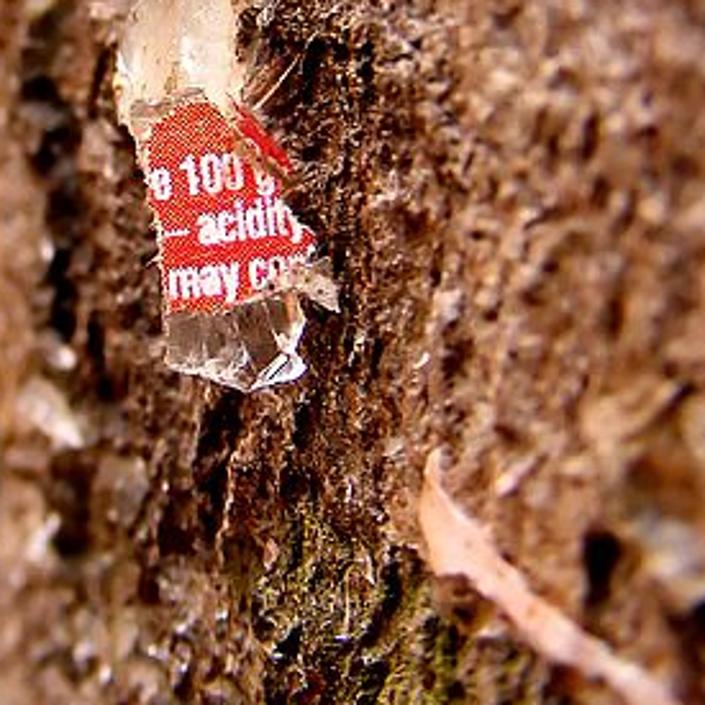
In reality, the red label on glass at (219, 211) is 0.6 cm wide.
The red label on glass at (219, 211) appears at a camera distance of 8.8 cm.
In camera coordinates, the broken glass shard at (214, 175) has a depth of 8.8 cm.
